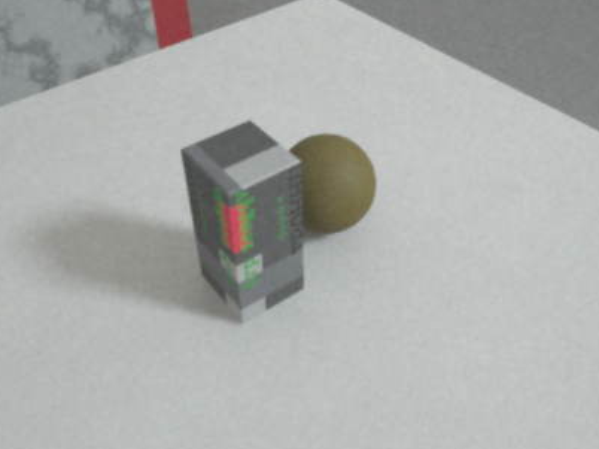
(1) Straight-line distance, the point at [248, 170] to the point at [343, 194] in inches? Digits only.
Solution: 2.2
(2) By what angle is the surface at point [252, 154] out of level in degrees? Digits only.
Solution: 0
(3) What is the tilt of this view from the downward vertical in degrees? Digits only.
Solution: 46
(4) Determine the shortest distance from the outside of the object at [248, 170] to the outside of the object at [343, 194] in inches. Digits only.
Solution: 0.4
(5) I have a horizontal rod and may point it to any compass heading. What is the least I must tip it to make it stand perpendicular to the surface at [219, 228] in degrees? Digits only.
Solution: 0
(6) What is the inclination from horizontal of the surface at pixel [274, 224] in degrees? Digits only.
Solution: 90
